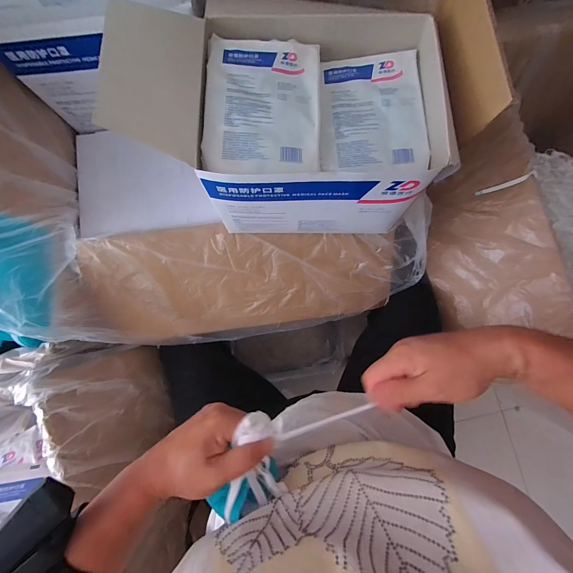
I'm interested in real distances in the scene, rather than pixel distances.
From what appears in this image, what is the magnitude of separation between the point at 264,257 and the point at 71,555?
393 mm

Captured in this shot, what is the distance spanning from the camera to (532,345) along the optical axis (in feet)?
0.716

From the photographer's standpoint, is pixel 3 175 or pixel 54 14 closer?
pixel 54 14

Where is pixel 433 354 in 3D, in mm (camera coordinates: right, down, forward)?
(123, 57, 237)

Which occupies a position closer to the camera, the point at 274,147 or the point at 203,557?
the point at 203,557

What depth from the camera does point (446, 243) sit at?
545 mm

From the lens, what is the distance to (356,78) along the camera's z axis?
1.146 ft

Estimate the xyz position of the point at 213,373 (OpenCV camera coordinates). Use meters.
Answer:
(-0.134, 0.160, 0.520)

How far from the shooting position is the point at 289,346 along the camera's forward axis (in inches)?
36.64

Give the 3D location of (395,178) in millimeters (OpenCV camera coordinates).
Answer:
(115, -114, 299)

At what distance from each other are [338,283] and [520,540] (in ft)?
1.286

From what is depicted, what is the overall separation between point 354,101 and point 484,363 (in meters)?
0.318

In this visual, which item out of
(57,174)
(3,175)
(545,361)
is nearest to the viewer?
(545,361)

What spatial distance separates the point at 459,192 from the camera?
522mm

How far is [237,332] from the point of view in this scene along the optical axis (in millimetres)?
529

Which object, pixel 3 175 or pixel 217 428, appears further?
pixel 3 175

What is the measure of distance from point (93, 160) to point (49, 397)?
381 mm

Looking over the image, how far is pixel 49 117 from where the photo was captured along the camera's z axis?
433 mm

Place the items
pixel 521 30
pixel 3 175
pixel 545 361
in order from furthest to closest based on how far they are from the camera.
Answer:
pixel 521 30, pixel 3 175, pixel 545 361

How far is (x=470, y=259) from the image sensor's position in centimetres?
52.2

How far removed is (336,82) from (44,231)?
440 mm

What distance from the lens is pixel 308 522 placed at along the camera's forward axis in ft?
0.687

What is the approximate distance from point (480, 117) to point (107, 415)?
2.102 ft
